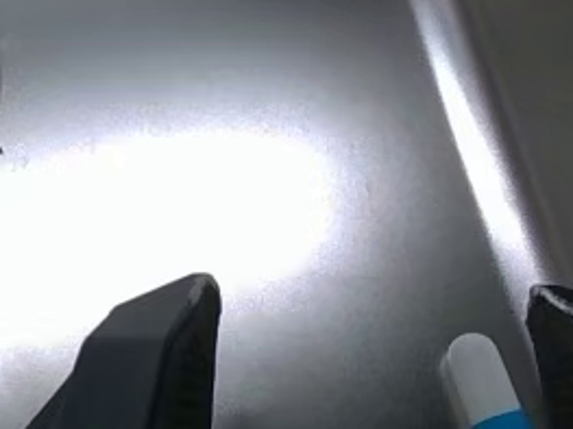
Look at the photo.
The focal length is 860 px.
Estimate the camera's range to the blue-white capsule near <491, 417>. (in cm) The blue-white capsule near <491, 417> sits about 11.8 cm away.
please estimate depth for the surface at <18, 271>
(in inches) About 5.1 in.
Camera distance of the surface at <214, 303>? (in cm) The surface at <214, 303> sits about 10.8 cm away.
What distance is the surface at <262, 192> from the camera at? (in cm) About 13.3 cm.
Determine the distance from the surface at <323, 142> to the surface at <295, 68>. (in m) I'd say 0.015 m.
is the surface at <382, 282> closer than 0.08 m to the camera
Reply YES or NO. NO
